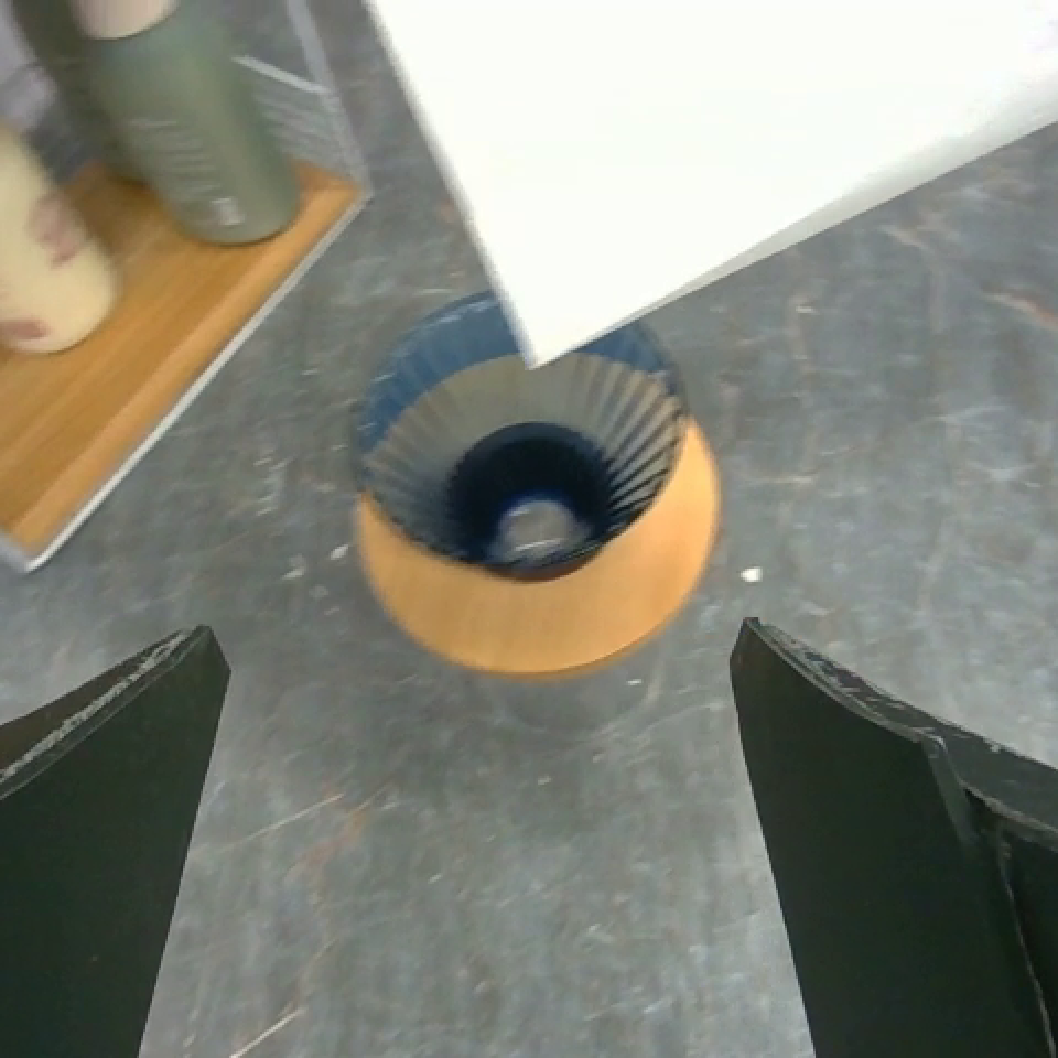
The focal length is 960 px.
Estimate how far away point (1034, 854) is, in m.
0.07
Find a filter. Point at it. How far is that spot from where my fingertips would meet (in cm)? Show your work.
Where the fingertips would meet: pixel (475, 650), depth ≈ 14.9 cm
Filter: pixel (514, 457), depth ≈ 33.5 cm
Forward = object depth - fingertip depth = 33.5 - 14.9 = 18.6 cm
Right of the fingertips ≈ 1.2 cm
Down from the fingertips ≈ -4.5 cm
Distance = √(forward² + right² + down²) = √(18.6² + 1.2² + (-4.5)²) = 19.2 cm
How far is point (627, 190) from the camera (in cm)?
16.3
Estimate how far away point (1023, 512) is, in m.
0.44
